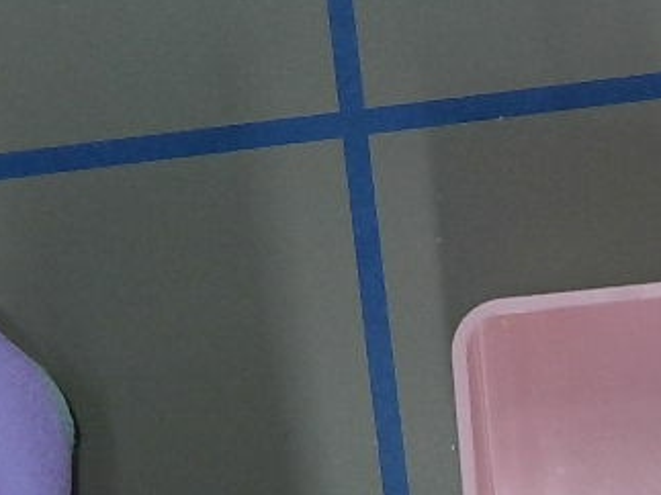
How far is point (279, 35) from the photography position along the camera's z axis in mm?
368

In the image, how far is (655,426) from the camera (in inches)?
13.83

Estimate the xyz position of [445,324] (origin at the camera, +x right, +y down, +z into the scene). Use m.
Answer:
(0.044, 0.030, 0.364)

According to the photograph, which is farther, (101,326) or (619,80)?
(101,326)

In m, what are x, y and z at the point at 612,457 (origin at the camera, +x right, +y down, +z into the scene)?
(0.108, 0.080, 0.354)

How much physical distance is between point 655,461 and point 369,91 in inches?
7.06

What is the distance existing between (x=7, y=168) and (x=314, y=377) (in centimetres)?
14.5

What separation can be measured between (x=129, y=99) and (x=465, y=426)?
19.3cm

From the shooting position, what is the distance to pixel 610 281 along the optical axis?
0.35 metres

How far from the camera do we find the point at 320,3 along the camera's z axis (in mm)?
366

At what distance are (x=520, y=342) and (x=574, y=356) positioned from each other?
0.02 meters

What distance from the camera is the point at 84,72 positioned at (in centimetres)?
37.8

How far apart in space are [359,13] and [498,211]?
0.09 metres

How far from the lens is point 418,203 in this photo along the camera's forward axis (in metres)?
0.36

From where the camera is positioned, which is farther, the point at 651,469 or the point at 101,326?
the point at 101,326

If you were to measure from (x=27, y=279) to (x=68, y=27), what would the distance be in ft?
0.33

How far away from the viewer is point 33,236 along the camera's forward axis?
0.38 meters

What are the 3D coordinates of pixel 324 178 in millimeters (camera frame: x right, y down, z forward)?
(-2, -27, 368)

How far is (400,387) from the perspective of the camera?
367 millimetres

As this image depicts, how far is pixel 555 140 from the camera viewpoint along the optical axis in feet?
1.17
